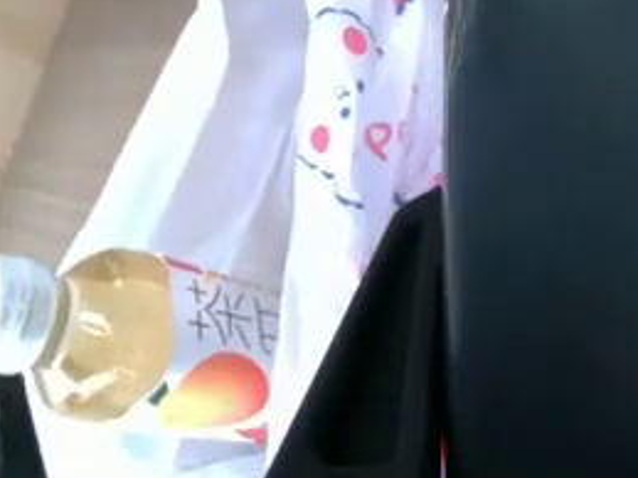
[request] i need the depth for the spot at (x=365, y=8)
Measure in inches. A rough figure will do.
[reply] 13 inches
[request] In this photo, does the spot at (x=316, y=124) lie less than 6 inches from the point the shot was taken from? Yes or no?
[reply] no
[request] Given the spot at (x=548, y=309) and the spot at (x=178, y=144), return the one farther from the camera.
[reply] the spot at (x=178, y=144)
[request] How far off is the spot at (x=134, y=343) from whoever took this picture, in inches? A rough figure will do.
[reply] 12 inches
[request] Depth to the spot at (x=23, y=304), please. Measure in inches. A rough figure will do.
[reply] 12 inches
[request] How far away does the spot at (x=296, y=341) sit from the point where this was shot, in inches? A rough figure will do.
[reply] 13 inches
